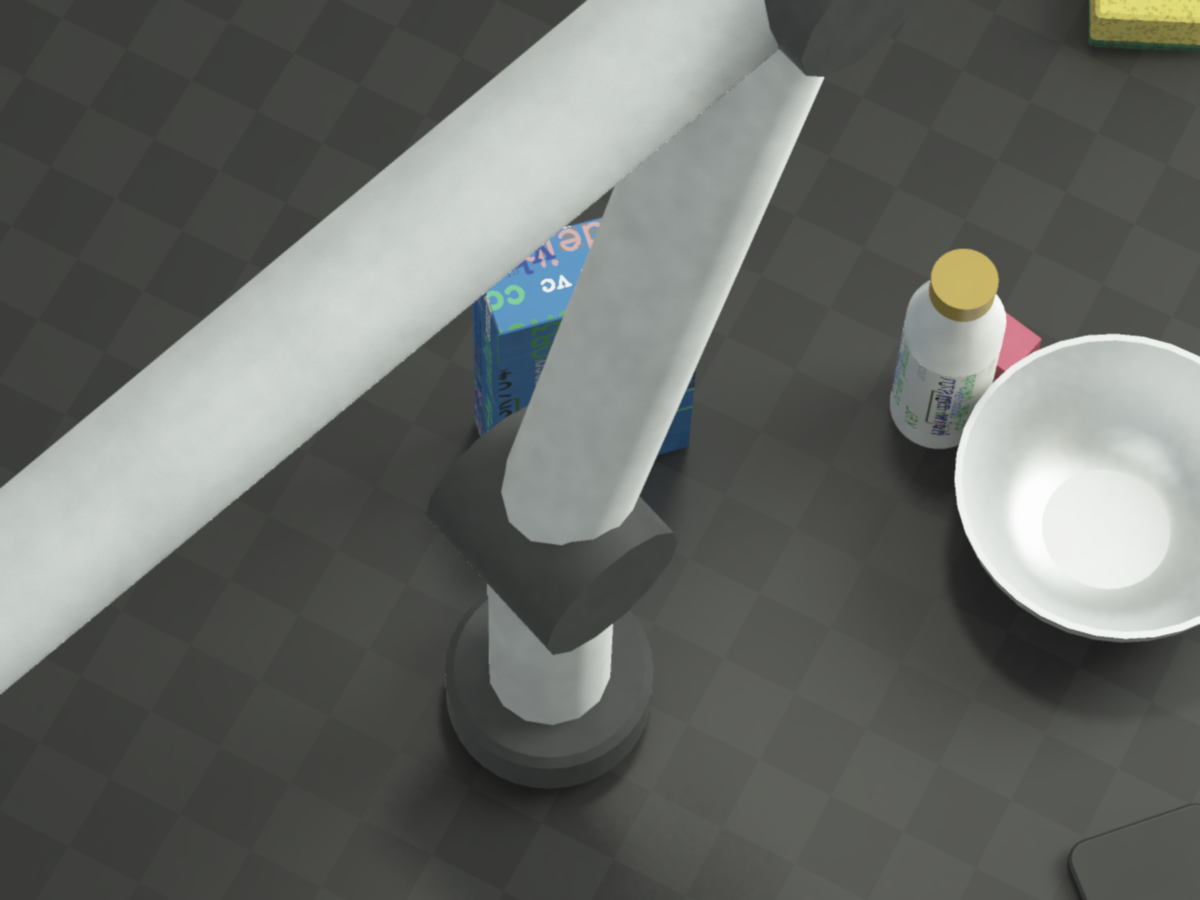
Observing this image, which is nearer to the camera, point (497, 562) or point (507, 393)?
point (497, 562)

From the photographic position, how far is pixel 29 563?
1.470 metres

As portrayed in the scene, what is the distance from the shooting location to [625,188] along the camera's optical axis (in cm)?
158.9

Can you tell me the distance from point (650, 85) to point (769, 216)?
0.614 metres

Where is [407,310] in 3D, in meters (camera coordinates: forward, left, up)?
(1.467, 0.066, 0.048)

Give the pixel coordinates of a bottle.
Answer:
(948, 349)

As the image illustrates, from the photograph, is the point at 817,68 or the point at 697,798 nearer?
the point at 817,68

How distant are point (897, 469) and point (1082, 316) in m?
0.122

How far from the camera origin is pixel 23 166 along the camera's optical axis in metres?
2.071

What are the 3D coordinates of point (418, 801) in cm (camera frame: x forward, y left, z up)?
(194.4, 8.3, -16.0)

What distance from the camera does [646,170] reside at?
156.9cm

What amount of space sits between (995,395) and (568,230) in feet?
0.777

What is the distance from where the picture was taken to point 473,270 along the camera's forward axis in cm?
146.9

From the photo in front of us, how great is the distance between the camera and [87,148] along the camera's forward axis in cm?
207.6

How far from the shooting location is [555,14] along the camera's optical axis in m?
2.110

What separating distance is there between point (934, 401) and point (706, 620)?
14.6 centimetres

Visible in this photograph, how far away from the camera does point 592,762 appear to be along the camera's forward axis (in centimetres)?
192.5

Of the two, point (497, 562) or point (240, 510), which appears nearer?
point (497, 562)
